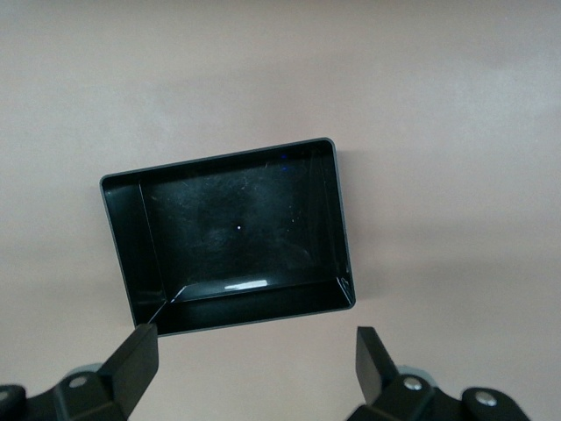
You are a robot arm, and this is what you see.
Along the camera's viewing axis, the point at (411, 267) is 561 millimetres out.
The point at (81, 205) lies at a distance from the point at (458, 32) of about 659 millimetres.
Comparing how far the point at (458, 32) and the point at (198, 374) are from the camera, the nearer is the point at (458, 32).
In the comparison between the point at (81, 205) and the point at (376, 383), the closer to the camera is the point at (376, 383).
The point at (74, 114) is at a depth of 541 millimetres.
